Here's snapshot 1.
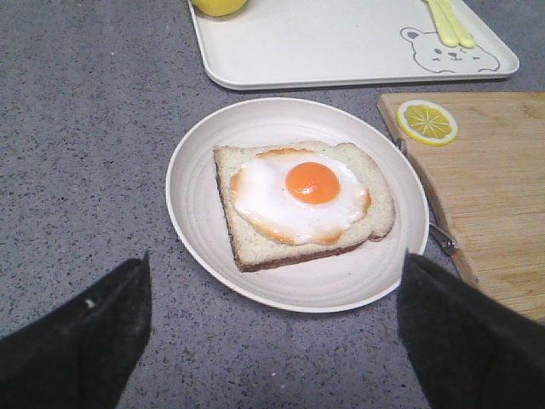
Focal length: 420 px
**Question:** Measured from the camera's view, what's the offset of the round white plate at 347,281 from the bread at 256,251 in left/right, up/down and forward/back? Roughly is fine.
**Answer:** 6cm to the right, 2cm down, 1cm forward

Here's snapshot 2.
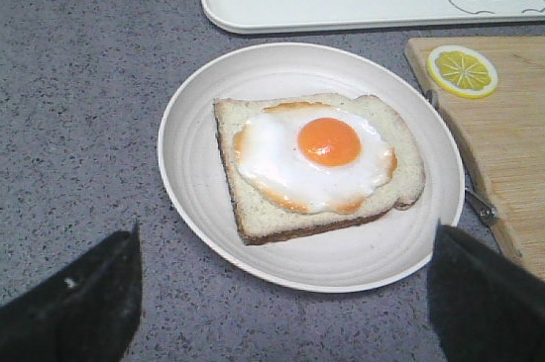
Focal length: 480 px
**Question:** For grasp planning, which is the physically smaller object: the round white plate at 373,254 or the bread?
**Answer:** the bread

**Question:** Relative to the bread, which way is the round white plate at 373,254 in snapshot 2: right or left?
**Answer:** right

